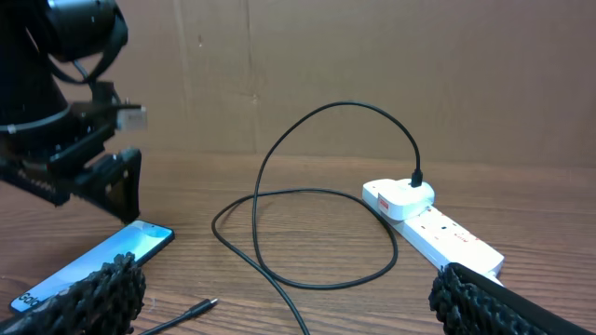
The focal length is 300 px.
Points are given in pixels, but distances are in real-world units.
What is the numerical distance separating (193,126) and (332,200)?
359 mm

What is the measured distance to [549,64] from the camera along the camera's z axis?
51.2cm

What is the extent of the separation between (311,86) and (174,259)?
388 millimetres

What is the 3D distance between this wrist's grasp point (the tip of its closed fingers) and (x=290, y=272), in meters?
0.264

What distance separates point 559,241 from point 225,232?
1.419ft

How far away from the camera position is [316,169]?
1.901 feet

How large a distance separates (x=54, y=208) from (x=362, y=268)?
478mm

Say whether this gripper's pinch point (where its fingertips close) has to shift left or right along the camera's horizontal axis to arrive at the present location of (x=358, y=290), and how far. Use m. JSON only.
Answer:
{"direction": "right", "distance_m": 0.068}

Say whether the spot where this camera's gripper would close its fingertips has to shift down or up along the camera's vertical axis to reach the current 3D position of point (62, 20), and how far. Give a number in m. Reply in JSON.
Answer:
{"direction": "up", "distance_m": 0.150}

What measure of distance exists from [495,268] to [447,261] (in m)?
0.046

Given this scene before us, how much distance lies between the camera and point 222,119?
63.8cm

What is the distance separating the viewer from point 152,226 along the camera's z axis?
1.349 ft

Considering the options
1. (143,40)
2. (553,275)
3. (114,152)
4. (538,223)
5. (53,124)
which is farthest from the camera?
(114,152)

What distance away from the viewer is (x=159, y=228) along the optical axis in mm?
408

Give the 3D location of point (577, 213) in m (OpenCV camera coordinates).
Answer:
(0.411, 0.069, 0.435)

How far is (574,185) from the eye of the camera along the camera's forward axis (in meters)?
0.507

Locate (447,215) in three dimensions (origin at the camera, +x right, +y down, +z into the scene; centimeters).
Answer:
(22.2, 7.2, 43.9)

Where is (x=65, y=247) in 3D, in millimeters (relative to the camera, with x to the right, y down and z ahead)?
(-299, 106, 390)

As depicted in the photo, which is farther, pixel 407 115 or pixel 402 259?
pixel 407 115

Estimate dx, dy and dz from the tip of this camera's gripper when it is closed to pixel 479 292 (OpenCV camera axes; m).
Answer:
(0.048, -0.002, -0.018)

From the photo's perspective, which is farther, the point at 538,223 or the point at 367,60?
the point at 367,60

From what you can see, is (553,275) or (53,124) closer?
(53,124)

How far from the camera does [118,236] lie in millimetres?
395

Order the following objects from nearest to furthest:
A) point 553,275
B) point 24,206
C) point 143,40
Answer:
point 553,275 → point 24,206 → point 143,40

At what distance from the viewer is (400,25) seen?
519mm

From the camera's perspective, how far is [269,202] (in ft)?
1.572

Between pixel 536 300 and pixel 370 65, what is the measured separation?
1.379 feet
